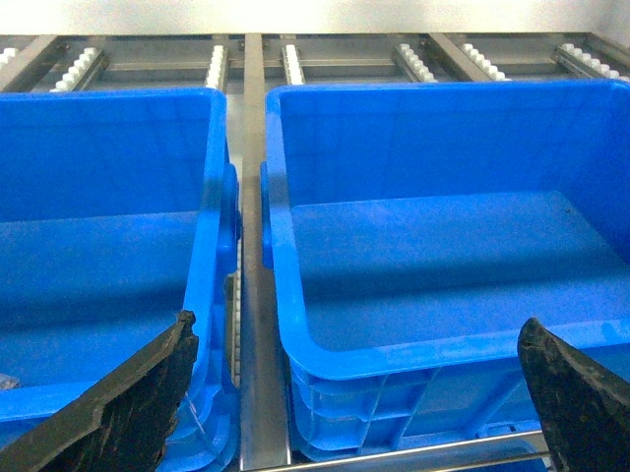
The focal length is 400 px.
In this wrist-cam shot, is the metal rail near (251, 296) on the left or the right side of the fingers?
Left.
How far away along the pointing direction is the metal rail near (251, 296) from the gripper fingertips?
Approximately 24.7 cm.
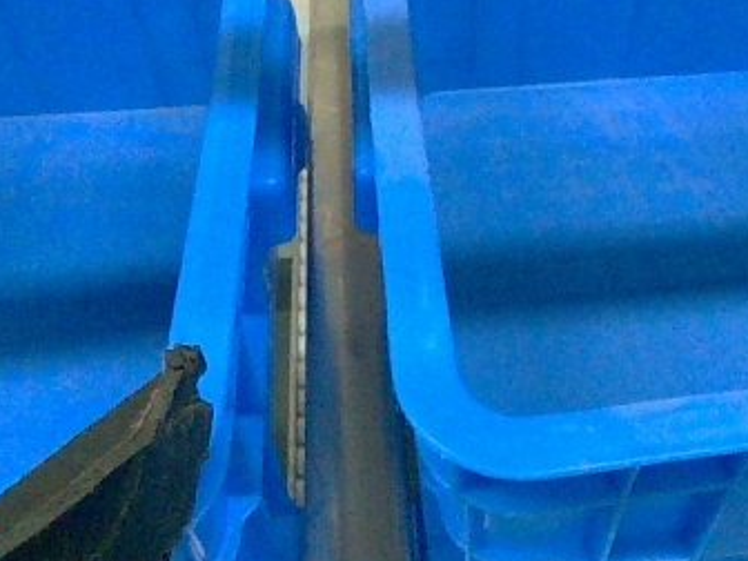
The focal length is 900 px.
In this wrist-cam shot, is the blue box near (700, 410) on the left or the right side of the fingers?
Right.
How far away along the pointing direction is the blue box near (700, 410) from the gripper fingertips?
Approximately 7.4 cm.
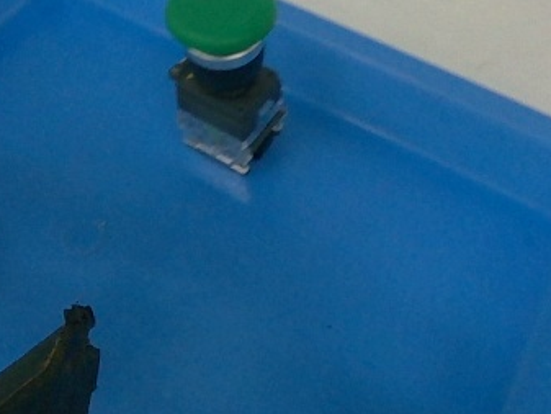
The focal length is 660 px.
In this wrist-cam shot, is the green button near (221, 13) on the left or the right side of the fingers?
Left.
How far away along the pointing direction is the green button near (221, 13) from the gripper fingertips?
Approximately 14.1 cm.
